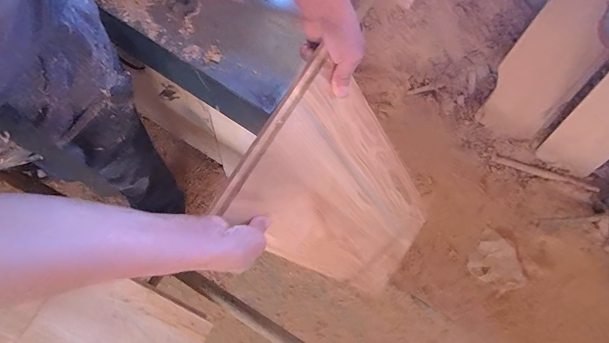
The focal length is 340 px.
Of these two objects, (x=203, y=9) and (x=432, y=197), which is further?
(x=432, y=197)

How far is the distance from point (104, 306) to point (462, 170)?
1.31 meters

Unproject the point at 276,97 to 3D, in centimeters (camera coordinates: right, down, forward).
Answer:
(-4.3, -11.2, 51.7)

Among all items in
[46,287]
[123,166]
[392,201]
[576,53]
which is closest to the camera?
[46,287]

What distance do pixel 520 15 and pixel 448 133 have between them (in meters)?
0.55

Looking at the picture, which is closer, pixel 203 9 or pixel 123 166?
pixel 203 9

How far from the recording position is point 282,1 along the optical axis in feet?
1.91

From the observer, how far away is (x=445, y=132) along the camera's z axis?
1492 millimetres

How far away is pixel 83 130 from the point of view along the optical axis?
0.51m

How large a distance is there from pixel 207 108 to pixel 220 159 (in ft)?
1.07

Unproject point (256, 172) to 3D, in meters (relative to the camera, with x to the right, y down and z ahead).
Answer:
(-0.062, 0.001, 0.437)

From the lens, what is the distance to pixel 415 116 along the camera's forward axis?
147.4cm

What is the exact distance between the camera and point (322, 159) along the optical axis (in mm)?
535

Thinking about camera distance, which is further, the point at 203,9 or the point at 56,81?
the point at 203,9

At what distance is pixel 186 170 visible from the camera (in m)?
1.25

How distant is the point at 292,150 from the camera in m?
0.47

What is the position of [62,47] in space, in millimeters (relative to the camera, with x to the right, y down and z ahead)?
(-287, -146, 390)

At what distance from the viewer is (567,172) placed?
4.586 feet

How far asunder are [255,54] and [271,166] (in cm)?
20.4

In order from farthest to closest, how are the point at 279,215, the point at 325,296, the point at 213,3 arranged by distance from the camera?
the point at 325,296 → the point at 213,3 → the point at 279,215

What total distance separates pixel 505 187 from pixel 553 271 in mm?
340

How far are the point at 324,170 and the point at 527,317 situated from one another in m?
1.12

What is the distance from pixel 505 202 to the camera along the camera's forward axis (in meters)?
1.39
